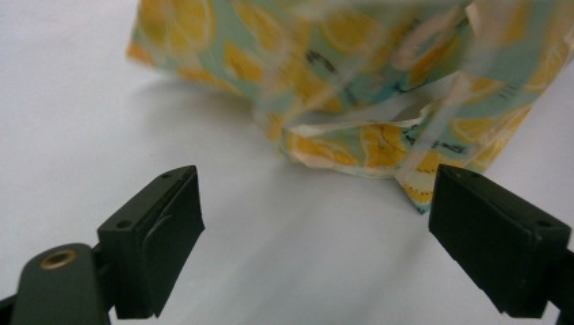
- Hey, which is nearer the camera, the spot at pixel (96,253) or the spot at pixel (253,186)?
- the spot at pixel (96,253)
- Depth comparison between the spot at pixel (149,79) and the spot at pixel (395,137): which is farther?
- the spot at pixel (149,79)
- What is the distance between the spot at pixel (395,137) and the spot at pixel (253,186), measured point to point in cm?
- 9.4 centimeters
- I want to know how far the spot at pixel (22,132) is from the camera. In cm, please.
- 19.7 centimeters
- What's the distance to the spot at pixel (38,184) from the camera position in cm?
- 18.2 centimeters
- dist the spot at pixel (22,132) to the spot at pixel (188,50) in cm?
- 13.0 centimeters
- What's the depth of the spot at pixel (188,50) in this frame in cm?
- 17.8 centimeters
